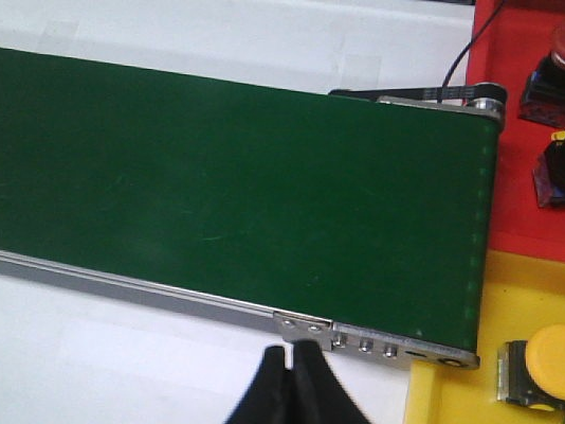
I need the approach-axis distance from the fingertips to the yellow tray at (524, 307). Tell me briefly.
Approx. 8.2 inches.

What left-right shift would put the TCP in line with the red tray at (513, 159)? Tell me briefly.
It comes to 6.5 inches to the right.

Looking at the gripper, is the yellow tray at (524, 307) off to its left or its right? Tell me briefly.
For the yellow tray at (524, 307), it's right.

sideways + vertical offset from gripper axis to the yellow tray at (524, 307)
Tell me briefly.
Move 6.1 inches to the right and 3.6 inches down.

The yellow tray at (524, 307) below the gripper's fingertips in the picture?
No.

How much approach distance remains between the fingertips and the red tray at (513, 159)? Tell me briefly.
11.2 inches from the fingertips.

